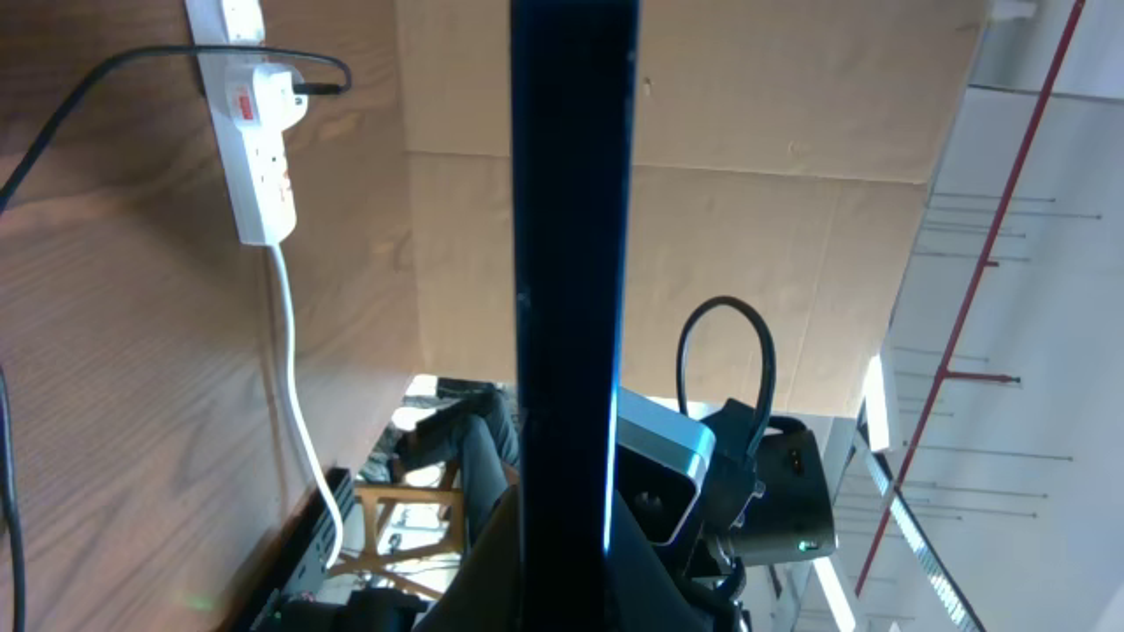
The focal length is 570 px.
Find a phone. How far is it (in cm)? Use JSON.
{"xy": [571, 230], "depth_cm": 5.4}
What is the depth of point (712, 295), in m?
0.93
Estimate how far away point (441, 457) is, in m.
2.06
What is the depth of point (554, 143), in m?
0.05
